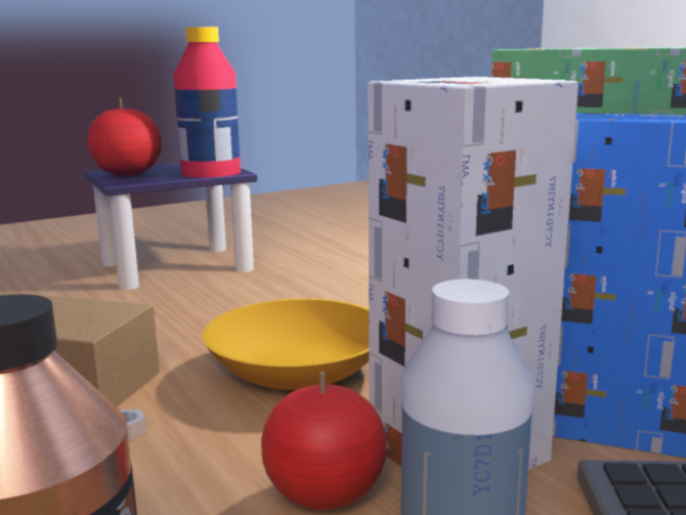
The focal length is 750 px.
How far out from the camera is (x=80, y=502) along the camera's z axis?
0.216 meters

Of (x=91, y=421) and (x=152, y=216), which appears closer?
(x=91, y=421)

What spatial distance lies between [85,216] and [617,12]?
907 millimetres

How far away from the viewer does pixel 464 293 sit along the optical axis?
0.960 feet

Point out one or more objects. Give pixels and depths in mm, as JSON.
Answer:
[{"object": "box", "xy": [658, 281], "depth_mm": 380}, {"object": "bowl", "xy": [291, 341], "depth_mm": 551}, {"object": "bottle", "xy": [206, 108], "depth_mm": 693}]

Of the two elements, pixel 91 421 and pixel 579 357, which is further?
pixel 579 357

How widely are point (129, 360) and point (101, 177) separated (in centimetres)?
29.3

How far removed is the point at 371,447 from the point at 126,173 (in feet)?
1.509

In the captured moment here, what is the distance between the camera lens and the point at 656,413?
39.8 cm

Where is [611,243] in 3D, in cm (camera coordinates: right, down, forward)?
(13.8, -0.7, 38.4)

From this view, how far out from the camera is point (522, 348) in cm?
36.5

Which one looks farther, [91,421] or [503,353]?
[503,353]

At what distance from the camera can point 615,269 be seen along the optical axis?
15.21 inches

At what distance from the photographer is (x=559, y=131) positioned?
1.133ft

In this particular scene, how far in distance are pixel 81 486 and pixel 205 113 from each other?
0.521m

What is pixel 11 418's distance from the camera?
21.1 centimetres

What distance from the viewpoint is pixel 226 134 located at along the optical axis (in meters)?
0.708

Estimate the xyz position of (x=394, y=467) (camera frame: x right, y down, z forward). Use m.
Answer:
(0.028, 0.112, 0.396)
